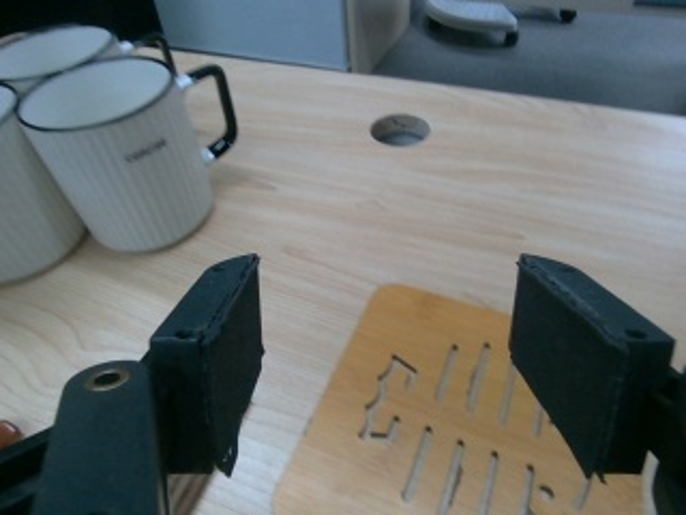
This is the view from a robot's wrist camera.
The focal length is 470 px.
What's the distance from my viewpoint to the point at (226, 52) (cm)? Number only.
172.0

From the camera, how far is the point at (556, 112) (cm)? Number only.
39.0

The point at (369, 61) or the point at (356, 138): which one is nearer the camera?
point at (356, 138)

Between the point at (356, 138) and the point at (63, 48), what's the distance (cm)? Number only.
22.7

Estimate how far from the lens the point at (601, 372) is. In cm, please. Number only.
7.2

the depth at the point at (680, 155) (cm)? Number only.
33.9

